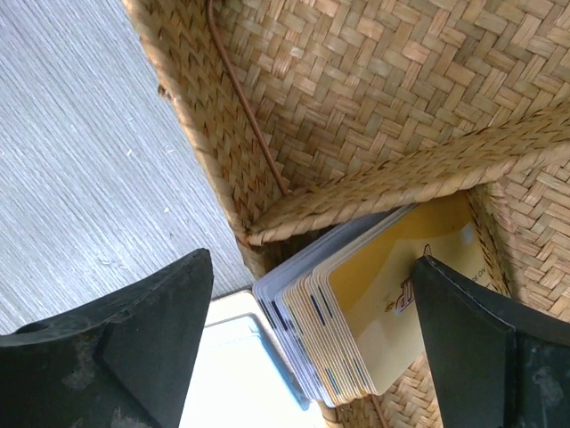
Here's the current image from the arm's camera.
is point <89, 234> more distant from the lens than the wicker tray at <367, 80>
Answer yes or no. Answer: Yes.
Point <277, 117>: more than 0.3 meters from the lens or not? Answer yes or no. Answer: No.
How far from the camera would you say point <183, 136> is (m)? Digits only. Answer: 0.197
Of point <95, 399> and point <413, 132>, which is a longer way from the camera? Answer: point <413, 132>
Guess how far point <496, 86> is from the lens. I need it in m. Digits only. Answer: 0.153
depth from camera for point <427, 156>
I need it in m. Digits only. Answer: 0.156
